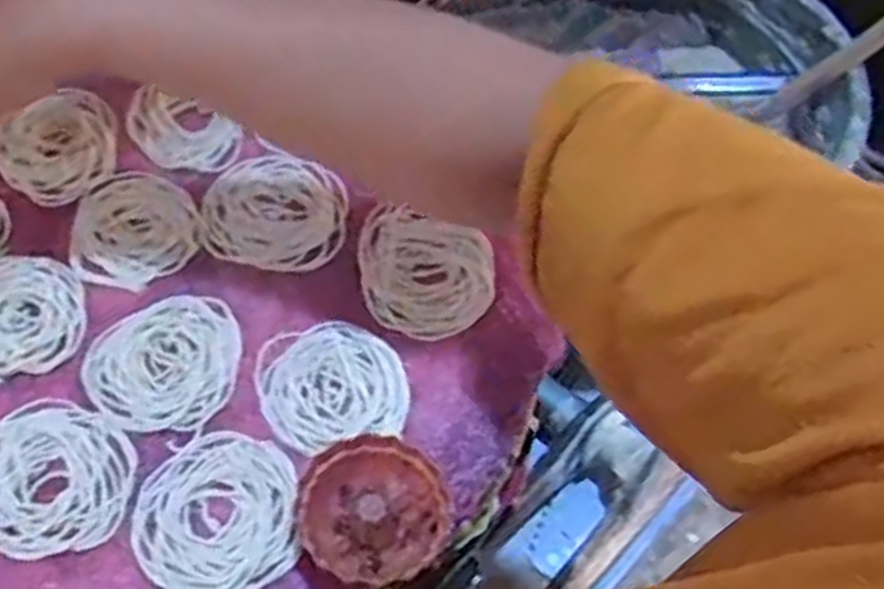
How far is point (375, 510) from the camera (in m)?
0.362
